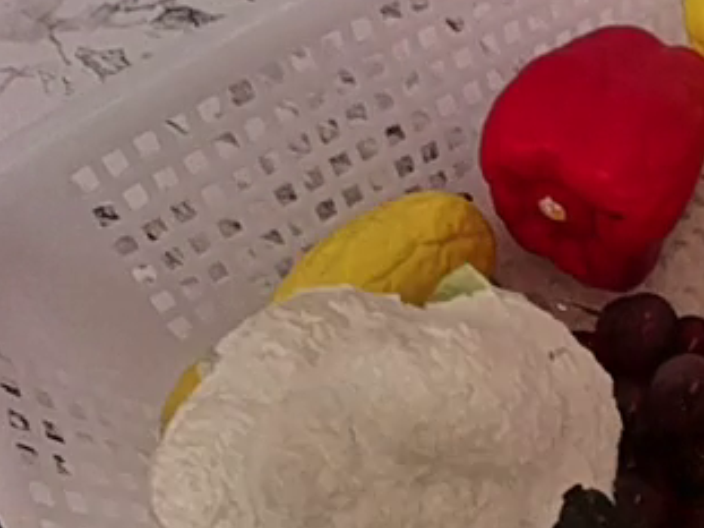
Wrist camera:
### Find how much deeper the spot at pixel (116, 57) is than the spot at pixel (281, 515) in this image. [centimetres] Reply in plain English.
By about 21.9 cm.

### Find how much deeper the spot at pixel (268, 105) is than the spot at pixel (456, 429) in this image. [centimetres] Reply in plain English.
By about 7.7 cm.

### Find how much deeper the spot at pixel (456, 264) is than the spot at pixel (664, 447) in this image. [centimetres] Reply in plain English.
By about 4.5 cm.

### Give the 3D distance separating the spot at pixel (281, 515) and the spot at pixel (66, 311). [centimetres] Reply in plain English.
My estimate is 10.5 cm.

### How far is the spot at pixel (66, 311) from me, looking through this camera? [centimetres] Reply in plain English.
21.9 cm or so.

### Estimate the true distance between the spot at pixel (456, 429) and the spot at pixel (268, 105). [centimetres] Reply in plain English.
I'd say 11.9 cm.

### What is the distance between the spot at pixel (664, 447) and the spot at pixel (456, 264), measured point to point? [centimetres] Reply in plain English.
I get 8.2 cm.

